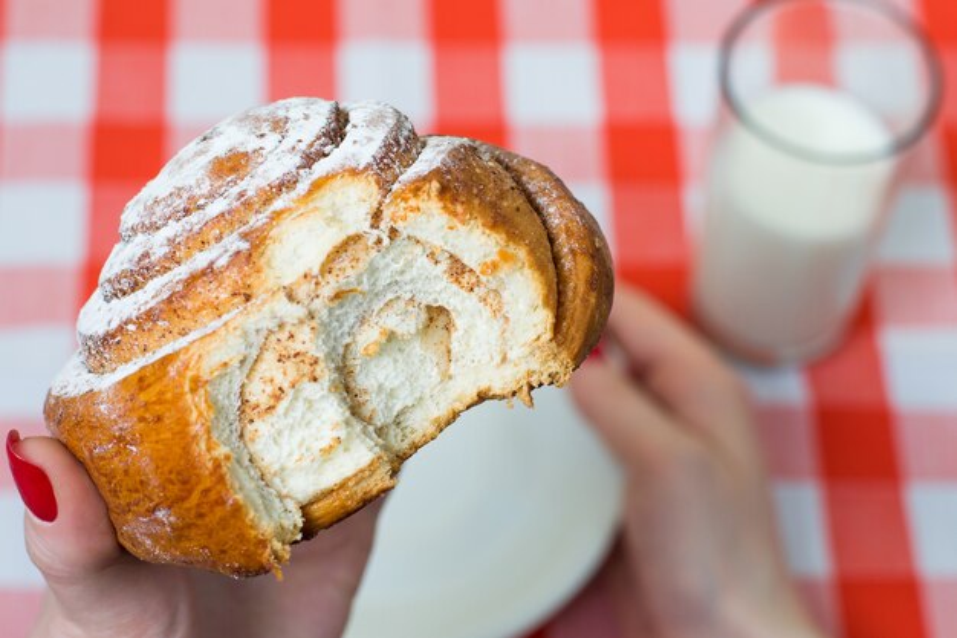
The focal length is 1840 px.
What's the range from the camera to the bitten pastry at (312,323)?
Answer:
The depth is 32.6 cm.
